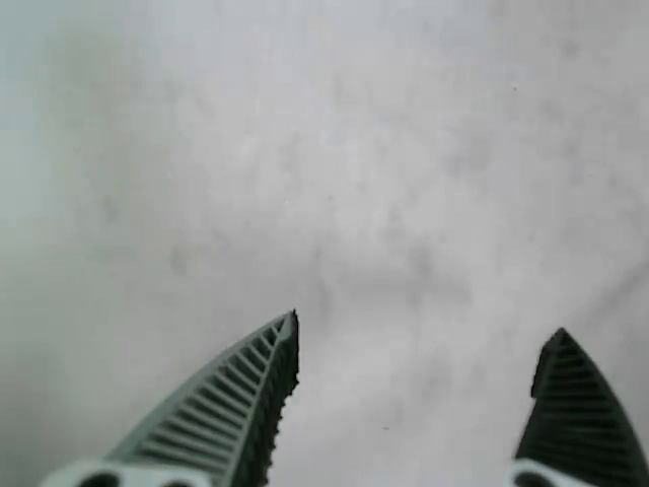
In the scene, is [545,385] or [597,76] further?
[597,76]

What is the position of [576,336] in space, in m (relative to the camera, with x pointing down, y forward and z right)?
(0.029, 0.145, 0.079)

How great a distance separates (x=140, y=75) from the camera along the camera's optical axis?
0.168 metres

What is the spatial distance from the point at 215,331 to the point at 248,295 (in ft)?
0.056

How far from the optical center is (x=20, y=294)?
0.557 feet

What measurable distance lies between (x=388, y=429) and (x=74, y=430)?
0.367ft

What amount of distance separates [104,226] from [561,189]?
0.157 metres

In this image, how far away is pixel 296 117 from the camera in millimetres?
160

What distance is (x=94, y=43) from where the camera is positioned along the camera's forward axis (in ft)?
0.561

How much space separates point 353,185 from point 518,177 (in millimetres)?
54

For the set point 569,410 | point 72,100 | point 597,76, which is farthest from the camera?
point 72,100

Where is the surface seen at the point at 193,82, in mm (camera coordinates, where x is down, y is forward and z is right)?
(-58, 165, -48)

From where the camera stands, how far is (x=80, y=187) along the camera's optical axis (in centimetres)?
16.9

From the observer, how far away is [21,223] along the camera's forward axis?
171mm

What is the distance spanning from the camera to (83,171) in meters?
0.169

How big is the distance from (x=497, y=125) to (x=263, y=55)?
0.276 feet

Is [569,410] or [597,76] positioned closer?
[569,410]

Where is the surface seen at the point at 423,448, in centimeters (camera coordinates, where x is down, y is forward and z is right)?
(6.7, 15.0, 3.2)

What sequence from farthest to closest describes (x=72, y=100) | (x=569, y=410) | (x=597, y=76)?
(x=72, y=100) > (x=597, y=76) > (x=569, y=410)

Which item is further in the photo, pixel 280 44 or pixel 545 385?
pixel 280 44

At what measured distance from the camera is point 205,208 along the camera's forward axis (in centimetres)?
16.2

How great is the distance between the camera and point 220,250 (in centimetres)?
16.1

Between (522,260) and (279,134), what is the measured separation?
9.2cm
